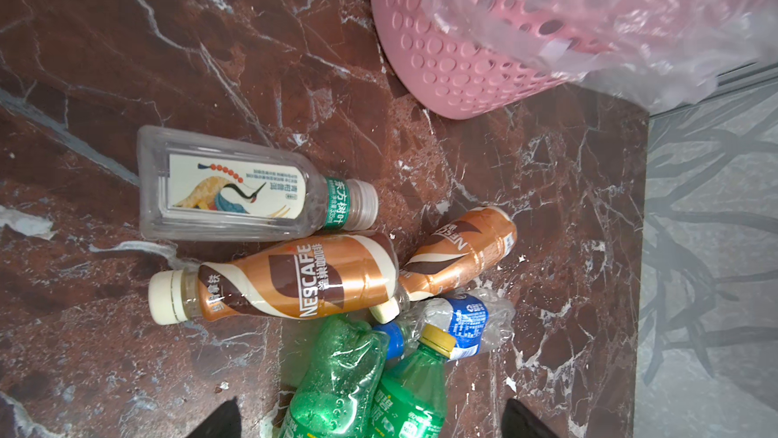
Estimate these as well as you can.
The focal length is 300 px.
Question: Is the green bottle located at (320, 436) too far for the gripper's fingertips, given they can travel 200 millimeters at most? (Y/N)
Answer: N

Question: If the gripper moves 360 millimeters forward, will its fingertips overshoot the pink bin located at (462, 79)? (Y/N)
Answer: Y

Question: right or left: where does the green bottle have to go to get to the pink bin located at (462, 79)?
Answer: Right

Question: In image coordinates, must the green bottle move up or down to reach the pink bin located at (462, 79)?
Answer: Up

